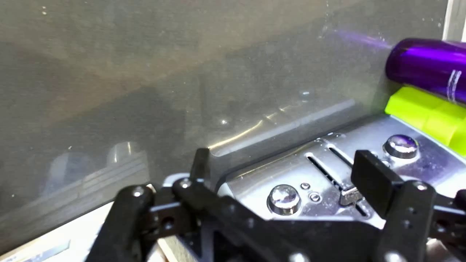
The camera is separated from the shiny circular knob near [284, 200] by 31 centimeters.
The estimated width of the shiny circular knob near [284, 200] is 4 centimeters.
